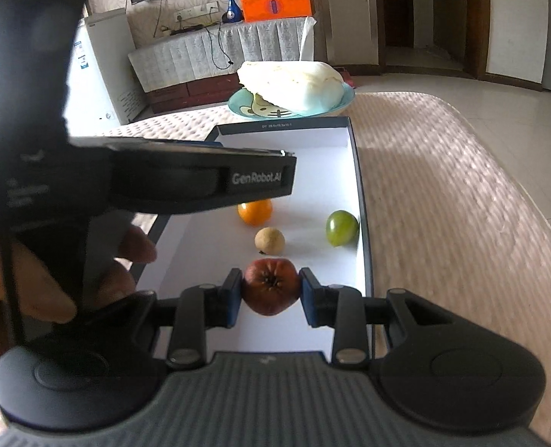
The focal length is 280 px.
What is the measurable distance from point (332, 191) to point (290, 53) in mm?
1529

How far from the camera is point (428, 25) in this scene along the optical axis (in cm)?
232.7

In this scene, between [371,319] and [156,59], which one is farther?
[156,59]

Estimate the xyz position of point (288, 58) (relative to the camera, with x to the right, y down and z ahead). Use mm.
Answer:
(82, -984, 1491)

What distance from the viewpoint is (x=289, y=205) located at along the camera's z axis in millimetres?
281

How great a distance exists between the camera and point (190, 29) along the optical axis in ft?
5.308

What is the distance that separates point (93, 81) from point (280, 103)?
5.555 feet

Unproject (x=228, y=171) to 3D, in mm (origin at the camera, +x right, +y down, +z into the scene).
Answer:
(-16, -18, 96)

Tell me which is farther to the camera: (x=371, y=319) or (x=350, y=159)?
(x=350, y=159)

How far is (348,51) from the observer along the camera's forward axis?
5.739 feet

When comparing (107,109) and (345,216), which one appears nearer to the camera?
(345,216)

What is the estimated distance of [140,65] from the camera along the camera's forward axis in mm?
1529

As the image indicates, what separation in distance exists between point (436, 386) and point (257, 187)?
92 mm

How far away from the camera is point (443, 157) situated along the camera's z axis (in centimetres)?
30.6

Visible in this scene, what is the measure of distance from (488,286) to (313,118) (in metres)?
0.267

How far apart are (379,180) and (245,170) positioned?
0.229 meters

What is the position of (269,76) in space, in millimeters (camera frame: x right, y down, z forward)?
(-8, -226, 394)

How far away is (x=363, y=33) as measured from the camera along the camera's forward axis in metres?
1.633

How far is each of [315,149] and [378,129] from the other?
0.107m

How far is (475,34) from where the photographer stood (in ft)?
5.058

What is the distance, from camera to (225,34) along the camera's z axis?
54.52 inches

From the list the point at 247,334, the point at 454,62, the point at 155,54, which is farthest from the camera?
the point at 454,62

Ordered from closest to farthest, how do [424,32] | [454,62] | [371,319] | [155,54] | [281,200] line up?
1. [371,319]
2. [281,200]
3. [155,54]
4. [454,62]
5. [424,32]
